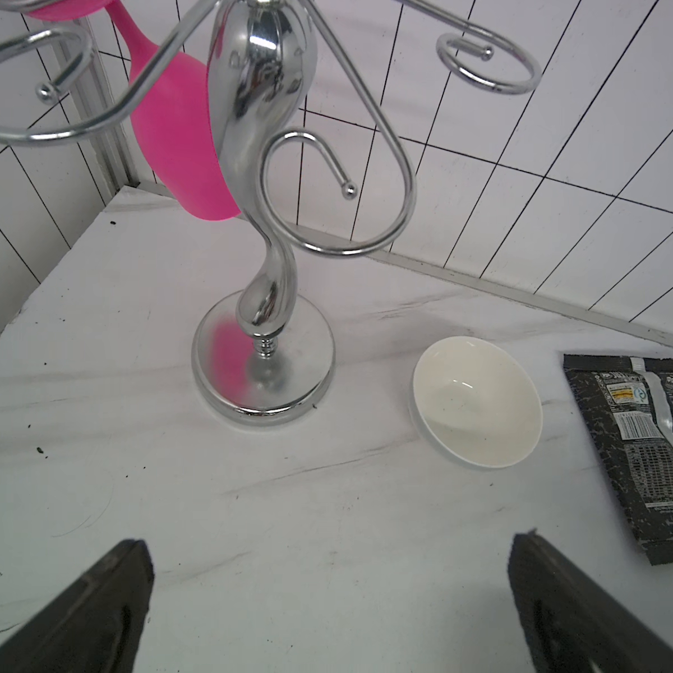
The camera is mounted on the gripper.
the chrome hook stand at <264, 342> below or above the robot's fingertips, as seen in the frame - above
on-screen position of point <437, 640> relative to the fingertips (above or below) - below
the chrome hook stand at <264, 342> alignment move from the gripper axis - 5 centimeters to the left; 8 centimeters down
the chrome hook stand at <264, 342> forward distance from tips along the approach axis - 26 centimeters
